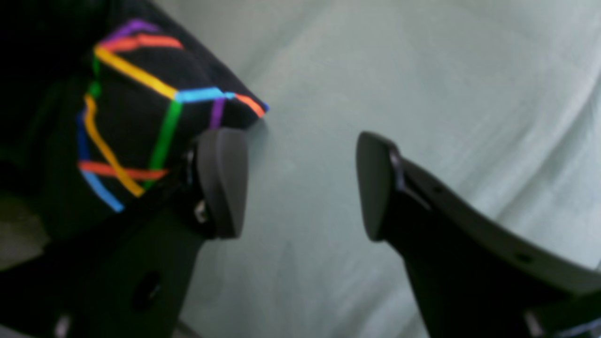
| the spot at (267, 247) depth | 20.9 cm. |
| distance camera to the spot at (317, 284) | 20.9 cm. |
| estimated 3D distance, the spot at (267, 247) to the spot at (320, 144) | 9.5 cm. |
| measured distance the spot at (325, 172) to the spot at (406, 138) | 7.7 cm. |
| measured depth of the spot at (255, 139) | 21.3 cm. |
| lens-to-spot at (529, 183) distance | 22.8 cm. |
